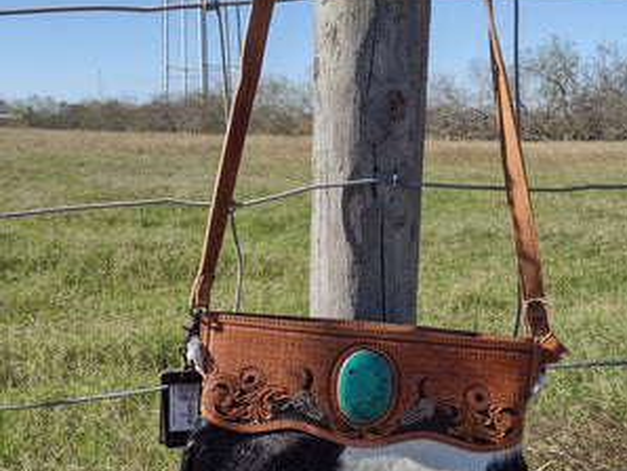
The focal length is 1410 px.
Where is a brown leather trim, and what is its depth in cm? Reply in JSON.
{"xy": [415, 364], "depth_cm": 106.8}
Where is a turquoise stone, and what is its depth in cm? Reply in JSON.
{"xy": [365, 387], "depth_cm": 106.0}
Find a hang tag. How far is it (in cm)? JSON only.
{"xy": [179, 404], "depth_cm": 114.7}
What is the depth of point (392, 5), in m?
1.096
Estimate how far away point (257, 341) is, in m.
1.083
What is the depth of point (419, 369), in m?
1.069
